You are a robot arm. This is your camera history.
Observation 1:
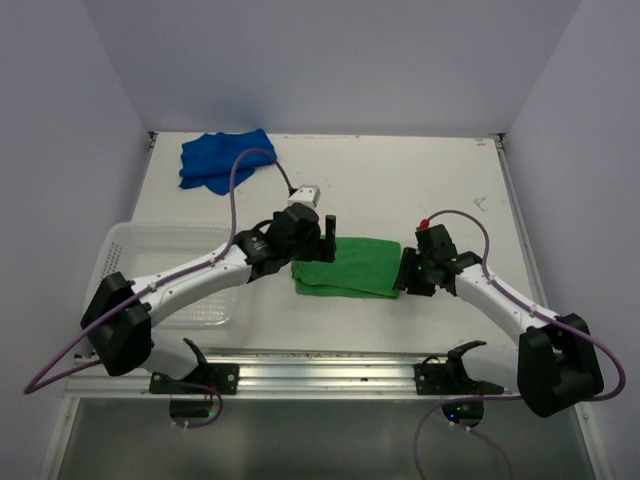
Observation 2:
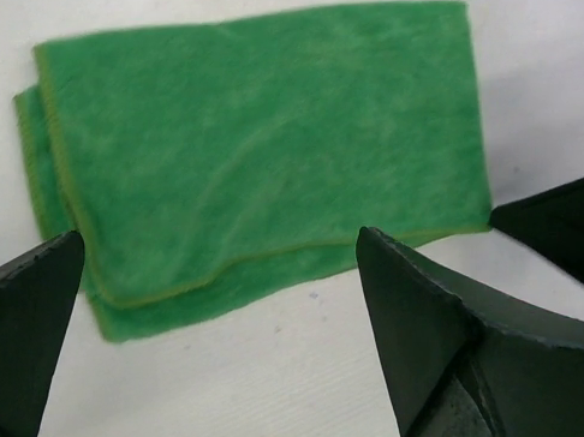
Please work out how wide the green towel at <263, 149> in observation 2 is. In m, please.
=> 0.166
